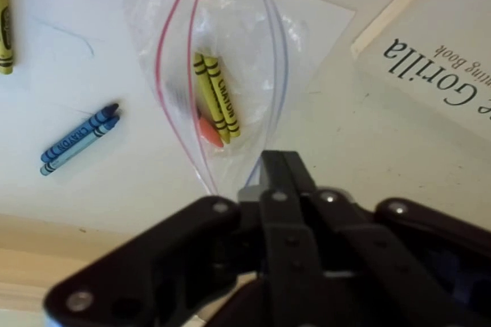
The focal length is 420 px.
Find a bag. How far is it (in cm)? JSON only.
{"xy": [243, 57], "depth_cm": 26.5}
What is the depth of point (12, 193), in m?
0.363
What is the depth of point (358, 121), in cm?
30.6
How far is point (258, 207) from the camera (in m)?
0.127
